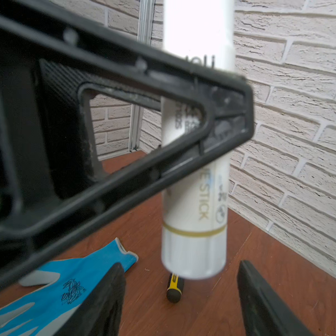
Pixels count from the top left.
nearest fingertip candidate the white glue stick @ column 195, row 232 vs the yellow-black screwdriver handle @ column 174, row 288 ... The white glue stick.
